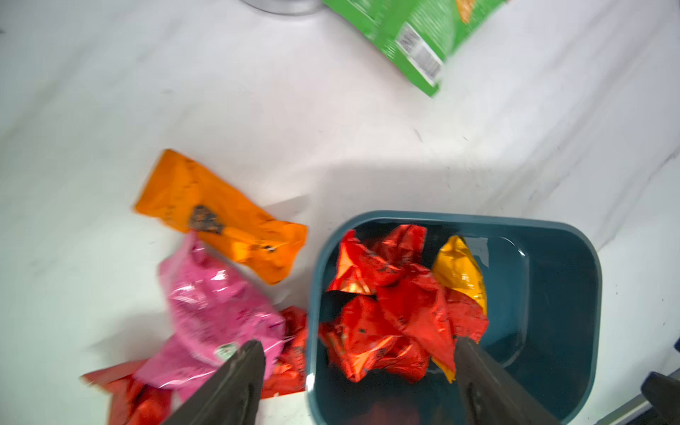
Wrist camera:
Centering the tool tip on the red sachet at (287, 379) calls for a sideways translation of five centimetres to the left.
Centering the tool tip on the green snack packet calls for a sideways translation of five centimetres to the right.
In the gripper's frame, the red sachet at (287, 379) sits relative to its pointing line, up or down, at eleven centimetres down.
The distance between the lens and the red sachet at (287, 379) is nineteen centimetres.
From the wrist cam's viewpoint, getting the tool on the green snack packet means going up.
